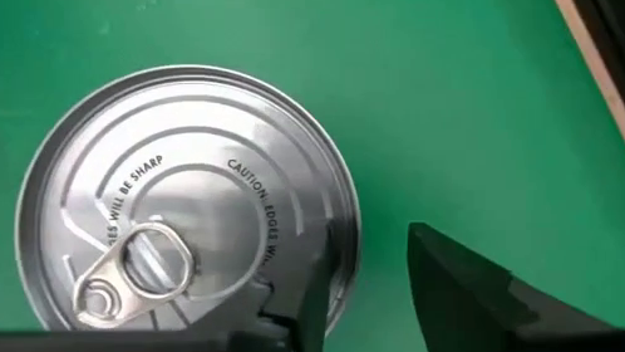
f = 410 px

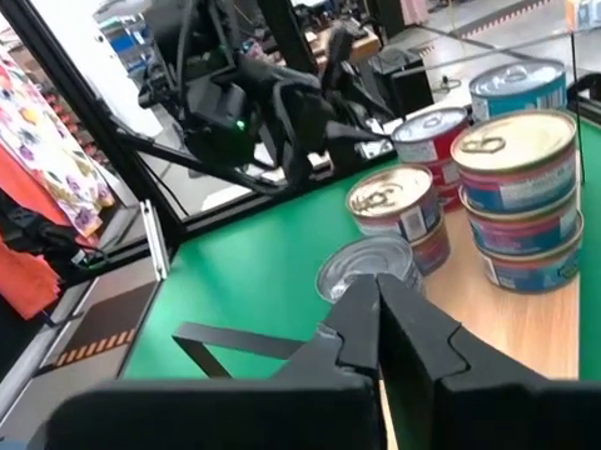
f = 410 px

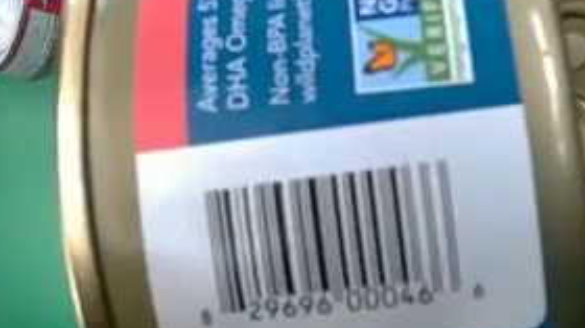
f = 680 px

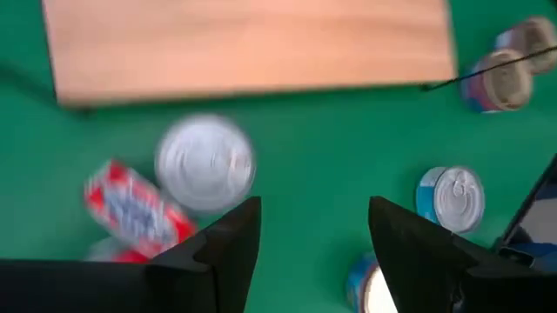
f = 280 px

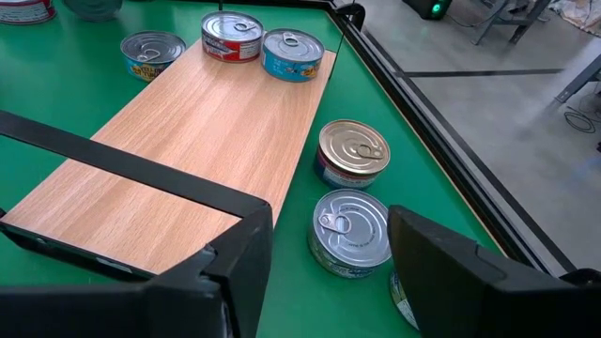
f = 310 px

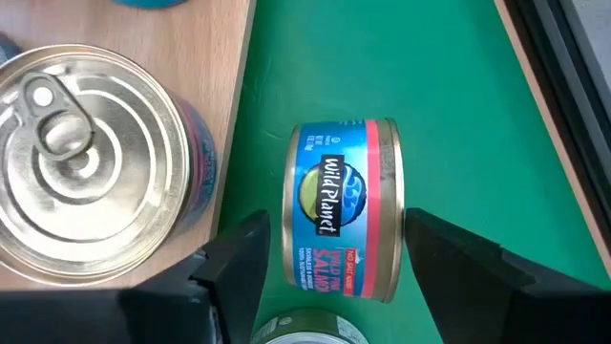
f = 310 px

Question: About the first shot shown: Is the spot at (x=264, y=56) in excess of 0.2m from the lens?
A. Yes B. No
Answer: B. No

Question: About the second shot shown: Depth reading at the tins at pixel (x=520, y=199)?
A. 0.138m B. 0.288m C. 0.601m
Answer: B. 0.288m

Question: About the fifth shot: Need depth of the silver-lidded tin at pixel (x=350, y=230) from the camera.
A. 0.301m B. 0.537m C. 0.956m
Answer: A. 0.301m

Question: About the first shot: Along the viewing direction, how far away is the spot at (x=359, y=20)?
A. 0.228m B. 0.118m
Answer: B. 0.118m

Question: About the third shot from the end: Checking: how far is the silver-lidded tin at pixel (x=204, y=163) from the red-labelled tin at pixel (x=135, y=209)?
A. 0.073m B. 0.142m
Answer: A. 0.073m

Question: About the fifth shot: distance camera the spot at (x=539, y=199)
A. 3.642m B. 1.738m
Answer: B. 1.738m

